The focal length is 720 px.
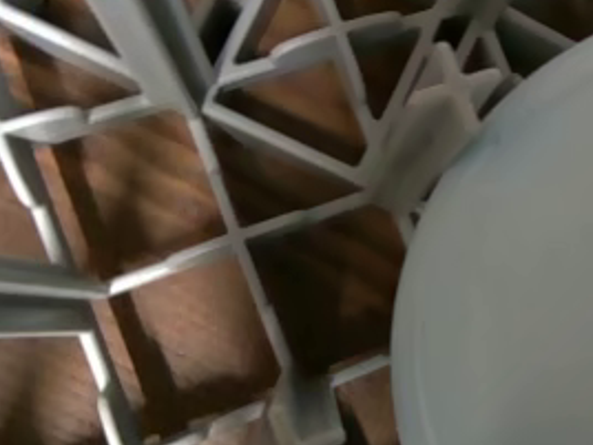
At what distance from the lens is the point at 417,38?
18.3cm

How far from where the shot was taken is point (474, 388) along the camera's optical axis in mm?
103

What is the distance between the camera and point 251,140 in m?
0.182

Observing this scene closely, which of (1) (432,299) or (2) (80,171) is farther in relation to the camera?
(2) (80,171)

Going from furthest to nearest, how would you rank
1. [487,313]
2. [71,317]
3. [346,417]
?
[346,417] → [71,317] → [487,313]

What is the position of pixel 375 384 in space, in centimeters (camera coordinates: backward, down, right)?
(-18.0, 4.1, 2.0)

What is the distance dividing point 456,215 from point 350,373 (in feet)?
0.244

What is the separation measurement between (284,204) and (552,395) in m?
0.104

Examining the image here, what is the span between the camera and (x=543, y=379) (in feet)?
0.317

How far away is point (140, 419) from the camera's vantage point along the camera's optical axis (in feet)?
0.602

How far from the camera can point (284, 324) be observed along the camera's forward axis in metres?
0.184

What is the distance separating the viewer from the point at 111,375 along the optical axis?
0.169 metres

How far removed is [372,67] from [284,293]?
0.200 ft

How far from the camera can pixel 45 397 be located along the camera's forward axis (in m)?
0.184

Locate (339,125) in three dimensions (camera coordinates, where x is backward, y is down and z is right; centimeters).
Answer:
(-19.0, -2.5, 1.2)

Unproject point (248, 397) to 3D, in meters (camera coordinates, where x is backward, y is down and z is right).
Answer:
(-0.183, 0.043, -0.011)

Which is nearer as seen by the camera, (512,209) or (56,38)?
(512,209)

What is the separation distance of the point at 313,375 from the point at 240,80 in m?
0.072

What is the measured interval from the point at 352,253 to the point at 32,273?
0.079m

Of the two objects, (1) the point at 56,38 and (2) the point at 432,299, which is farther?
(1) the point at 56,38

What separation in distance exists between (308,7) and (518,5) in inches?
2.13

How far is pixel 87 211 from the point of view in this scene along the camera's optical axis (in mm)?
191

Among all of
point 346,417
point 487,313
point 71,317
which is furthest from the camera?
point 346,417
